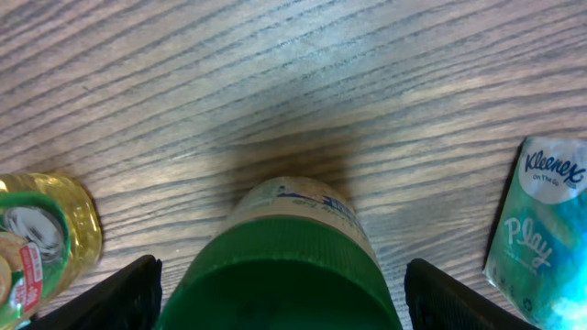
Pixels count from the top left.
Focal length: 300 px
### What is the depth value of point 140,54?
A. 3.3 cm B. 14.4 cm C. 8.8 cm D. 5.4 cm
B

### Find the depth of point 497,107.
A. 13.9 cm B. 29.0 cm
A

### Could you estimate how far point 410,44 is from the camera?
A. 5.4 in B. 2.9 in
A

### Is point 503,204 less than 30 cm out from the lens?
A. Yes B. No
A

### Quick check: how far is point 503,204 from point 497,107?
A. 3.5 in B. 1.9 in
B

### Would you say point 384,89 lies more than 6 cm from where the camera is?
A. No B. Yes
B

